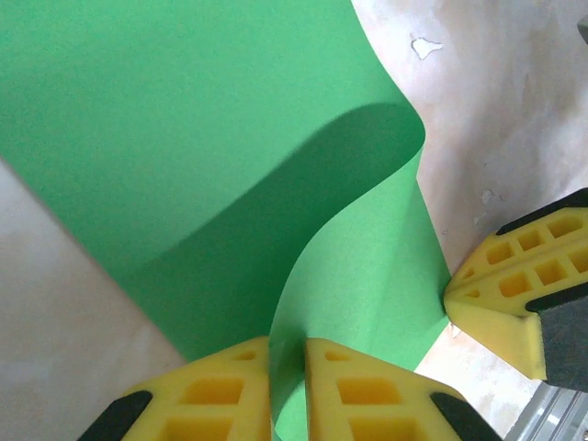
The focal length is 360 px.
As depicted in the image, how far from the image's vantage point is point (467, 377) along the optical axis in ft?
0.57

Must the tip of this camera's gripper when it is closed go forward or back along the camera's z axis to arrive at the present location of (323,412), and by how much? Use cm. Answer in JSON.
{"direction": "back", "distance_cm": 3.5}

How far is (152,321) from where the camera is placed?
3.45 inches

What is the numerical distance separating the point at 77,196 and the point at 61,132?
0.51 inches

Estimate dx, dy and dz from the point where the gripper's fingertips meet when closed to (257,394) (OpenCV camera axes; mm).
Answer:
(-6, -4, -30)

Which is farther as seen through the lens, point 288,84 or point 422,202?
point 422,202

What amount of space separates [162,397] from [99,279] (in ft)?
0.10

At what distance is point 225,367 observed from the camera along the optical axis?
0.07m

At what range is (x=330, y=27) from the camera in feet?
0.34

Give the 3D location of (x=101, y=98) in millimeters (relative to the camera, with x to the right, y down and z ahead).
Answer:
(-39, -26, 75)

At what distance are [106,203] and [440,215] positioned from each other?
12.0 cm

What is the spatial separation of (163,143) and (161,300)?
3.8 cm

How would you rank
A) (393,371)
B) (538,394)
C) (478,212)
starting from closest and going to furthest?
(393,371), (478,212), (538,394)

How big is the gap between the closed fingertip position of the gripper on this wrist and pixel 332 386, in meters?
0.03

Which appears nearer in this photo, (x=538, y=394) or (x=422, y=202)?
(x=422, y=202)

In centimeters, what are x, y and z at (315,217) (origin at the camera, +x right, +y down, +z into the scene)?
(0.8, -0.2, 10.9)

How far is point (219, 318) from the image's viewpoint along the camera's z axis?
97 mm

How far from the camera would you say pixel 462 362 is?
16.9cm

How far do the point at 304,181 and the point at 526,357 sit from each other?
3.93 inches

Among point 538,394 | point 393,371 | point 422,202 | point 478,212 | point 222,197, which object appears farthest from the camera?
point 538,394

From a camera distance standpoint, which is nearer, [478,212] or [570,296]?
[570,296]

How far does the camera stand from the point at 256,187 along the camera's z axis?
0.10 meters

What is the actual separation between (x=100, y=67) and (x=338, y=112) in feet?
0.21

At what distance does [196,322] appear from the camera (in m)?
0.09

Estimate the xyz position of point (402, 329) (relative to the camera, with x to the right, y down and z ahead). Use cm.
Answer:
(4.5, 4.1, 14.0)

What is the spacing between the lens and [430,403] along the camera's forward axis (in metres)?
0.06

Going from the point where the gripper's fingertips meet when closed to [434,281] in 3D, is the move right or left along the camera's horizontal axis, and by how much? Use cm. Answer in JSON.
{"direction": "right", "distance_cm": 5.9}
